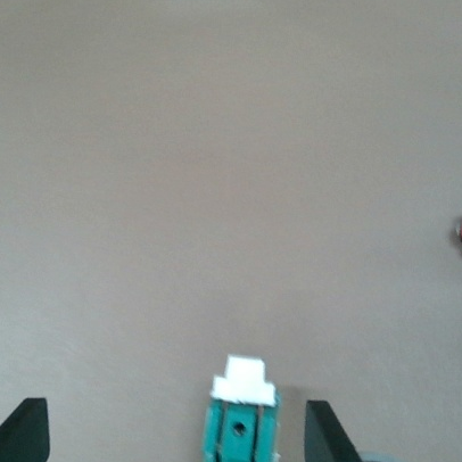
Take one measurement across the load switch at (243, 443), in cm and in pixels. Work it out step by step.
Actual span: about 4.3 cm
Edges: (203, 439), (274, 447)
Span in the image = sqrt((274 - 203)^2 + (447 - 439)^2) = 71 px
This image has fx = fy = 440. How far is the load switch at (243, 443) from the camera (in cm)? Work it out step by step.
Depth = focal length * actual span / span in the image = 440 * 4.3 / 71 = 26.6 cm
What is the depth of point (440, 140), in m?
0.383
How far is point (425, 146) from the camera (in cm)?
38.3
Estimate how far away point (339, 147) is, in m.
0.399
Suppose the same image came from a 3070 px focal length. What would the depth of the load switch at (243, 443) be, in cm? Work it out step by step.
Depth = focal length * actual span / span in the image = 3070 * 4.3 / 71 = 185.9 cm
